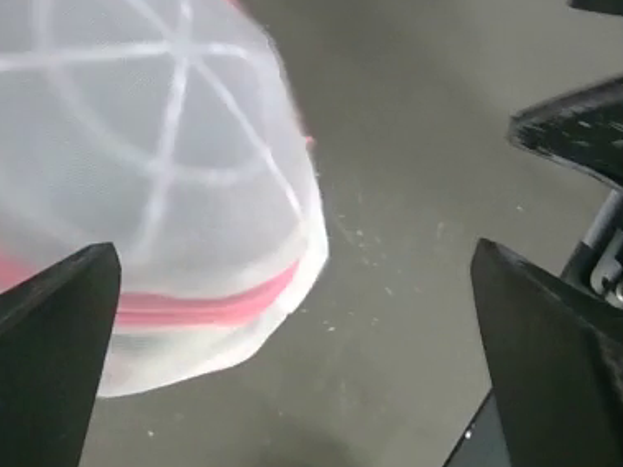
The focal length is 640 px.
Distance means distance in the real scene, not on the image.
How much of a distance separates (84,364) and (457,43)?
0.302 meters

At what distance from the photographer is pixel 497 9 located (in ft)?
1.225

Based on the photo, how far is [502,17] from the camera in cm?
37.6

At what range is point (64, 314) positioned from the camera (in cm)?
12.0

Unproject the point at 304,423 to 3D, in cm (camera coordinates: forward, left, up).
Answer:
(38.0, 0.4, -10.9)

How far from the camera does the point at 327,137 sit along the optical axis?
1.127 ft

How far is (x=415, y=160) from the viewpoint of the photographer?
0.372 meters

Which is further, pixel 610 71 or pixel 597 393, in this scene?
pixel 610 71

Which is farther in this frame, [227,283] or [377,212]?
[377,212]

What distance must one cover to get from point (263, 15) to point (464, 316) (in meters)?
0.226

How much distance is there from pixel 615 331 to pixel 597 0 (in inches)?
8.72

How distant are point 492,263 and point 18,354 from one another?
0.094 meters

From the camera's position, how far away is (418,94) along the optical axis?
0.363 metres

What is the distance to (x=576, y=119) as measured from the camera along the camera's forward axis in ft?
0.665

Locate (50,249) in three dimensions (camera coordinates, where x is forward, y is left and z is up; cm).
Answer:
(19.4, 8.0, -0.5)

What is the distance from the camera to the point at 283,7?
12.42 inches

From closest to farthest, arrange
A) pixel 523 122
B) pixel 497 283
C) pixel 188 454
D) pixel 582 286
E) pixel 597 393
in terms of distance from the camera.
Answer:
pixel 597 393, pixel 497 283, pixel 523 122, pixel 188 454, pixel 582 286

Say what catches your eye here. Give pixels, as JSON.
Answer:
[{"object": "bag", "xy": [84, 110]}]
